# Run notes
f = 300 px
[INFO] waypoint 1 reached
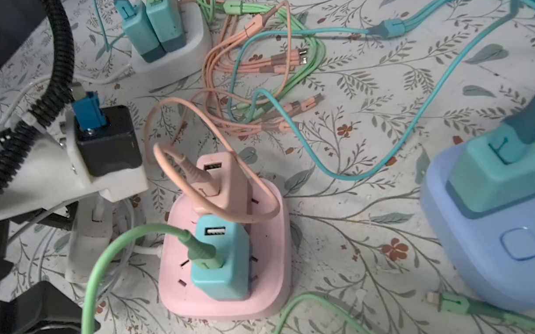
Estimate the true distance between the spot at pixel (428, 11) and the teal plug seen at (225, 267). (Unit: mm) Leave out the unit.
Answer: 302
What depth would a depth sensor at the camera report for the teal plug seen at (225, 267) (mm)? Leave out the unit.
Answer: 156
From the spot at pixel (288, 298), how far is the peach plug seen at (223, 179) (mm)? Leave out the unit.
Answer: 97
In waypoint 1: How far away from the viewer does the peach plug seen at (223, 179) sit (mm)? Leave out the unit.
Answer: 184
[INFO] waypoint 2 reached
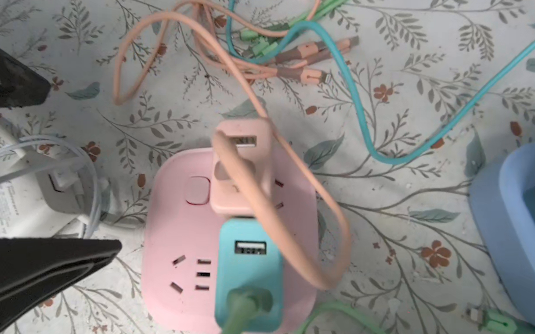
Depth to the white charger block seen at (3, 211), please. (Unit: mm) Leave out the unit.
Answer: 170
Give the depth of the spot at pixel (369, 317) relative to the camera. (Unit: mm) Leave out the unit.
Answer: 171
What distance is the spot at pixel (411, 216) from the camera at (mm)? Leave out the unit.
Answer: 190
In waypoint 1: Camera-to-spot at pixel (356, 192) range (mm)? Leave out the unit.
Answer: 240
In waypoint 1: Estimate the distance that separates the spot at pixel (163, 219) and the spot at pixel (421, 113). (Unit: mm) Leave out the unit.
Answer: 237
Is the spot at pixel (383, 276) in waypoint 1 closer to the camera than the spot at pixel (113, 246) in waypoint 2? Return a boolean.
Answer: False
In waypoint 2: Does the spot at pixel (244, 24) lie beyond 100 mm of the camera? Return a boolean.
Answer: True
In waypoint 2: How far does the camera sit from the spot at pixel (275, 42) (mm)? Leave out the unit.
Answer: 227
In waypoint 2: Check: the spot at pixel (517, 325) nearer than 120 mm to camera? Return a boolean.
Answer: False
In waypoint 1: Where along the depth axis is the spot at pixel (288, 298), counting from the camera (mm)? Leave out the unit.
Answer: 211
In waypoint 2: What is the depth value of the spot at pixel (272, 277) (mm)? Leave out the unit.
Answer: 110
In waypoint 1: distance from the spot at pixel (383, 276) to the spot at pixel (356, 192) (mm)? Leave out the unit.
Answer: 64
